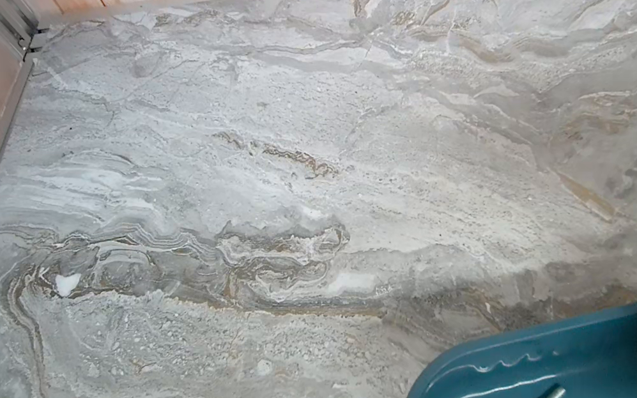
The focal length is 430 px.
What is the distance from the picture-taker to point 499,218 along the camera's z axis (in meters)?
0.305

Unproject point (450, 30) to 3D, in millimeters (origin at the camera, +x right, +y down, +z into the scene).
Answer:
(125, -147, 399)

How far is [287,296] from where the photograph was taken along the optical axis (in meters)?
0.311

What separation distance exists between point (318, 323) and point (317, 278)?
0.102 ft

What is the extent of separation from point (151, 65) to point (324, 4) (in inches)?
7.28

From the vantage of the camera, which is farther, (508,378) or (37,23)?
(37,23)

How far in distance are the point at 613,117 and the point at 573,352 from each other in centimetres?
18.9

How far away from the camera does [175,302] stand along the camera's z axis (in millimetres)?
328

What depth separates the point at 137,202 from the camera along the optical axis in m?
0.378

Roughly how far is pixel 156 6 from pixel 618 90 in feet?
1.530

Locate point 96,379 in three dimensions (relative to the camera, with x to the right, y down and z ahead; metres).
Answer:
(-0.153, 0.119, 0.312)

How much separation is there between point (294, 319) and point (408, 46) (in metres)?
0.256

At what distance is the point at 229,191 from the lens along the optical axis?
14.35 inches

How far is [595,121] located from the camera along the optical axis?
1.070ft

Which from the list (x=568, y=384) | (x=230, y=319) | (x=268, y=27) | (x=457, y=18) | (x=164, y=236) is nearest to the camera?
(x=568, y=384)

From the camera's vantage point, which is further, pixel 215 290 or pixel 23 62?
pixel 23 62

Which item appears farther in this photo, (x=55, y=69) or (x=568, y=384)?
(x=55, y=69)

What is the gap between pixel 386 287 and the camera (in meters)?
0.299

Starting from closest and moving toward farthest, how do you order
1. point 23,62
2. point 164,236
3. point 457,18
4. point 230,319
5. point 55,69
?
point 230,319, point 164,236, point 457,18, point 55,69, point 23,62

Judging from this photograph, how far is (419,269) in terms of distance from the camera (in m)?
0.300

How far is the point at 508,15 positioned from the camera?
39.5 centimetres

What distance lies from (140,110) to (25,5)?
24.8cm

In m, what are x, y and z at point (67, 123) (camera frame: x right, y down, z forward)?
(-0.237, -0.066, 0.439)
